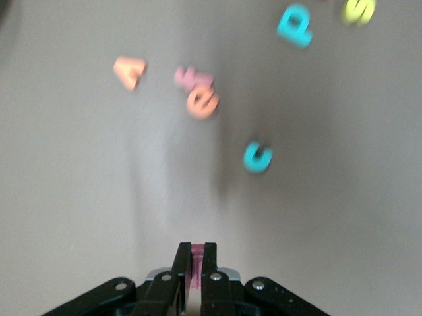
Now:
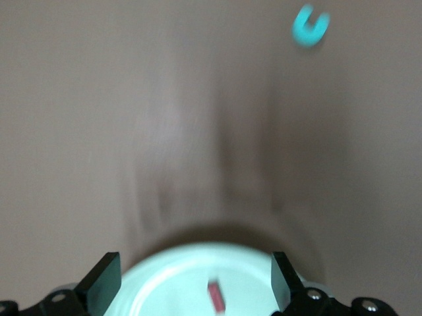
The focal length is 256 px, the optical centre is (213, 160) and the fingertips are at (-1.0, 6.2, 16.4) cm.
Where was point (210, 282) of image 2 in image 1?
out of view
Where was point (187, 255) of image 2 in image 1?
out of view
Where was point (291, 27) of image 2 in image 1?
[242, 160]
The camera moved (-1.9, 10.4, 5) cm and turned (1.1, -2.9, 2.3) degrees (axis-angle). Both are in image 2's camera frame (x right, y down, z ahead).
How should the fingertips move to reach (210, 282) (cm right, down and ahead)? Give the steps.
Same point in image 1: out of view, so can't triangulate
Depth ≈ 21.2 cm
Right of the camera = (x - centre x) · depth / focal length = (210 - 213) · 21.2 / 256 = -0.2 cm
Down from the camera = (y - centre y) · depth / focal length = (282 - 160) · 21.2 / 256 = 10.1 cm
Offset = (right, down, depth) - fingertips = (-0.2, 10.1, 21.2) - (-1.0, 6.2, 16.4) = (0.8, 3.9, 4.8) cm
Would the fingertips close on that exact spot? no
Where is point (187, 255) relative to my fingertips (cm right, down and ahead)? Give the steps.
Same point in image 1: out of view, so can't triangulate
Depth ≈ 19.9 cm
Right of the camera = (x - centre x) · depth / focal length = (187 - 213) · 19.9 / 256 = -2.0 cm
Down from the camera = (y - centre y) · depth / focal length = (255 - 160) · 19.9 / 256 = 7.4 cm
Offset = (right, down, depth) - fingertips = (-2.0, 7.4, 19.9) - (-1.0, 6.2, 16.4) = (-1.0, 1.2, 3.5) cm
Would the fingertips close on that exact spot? no
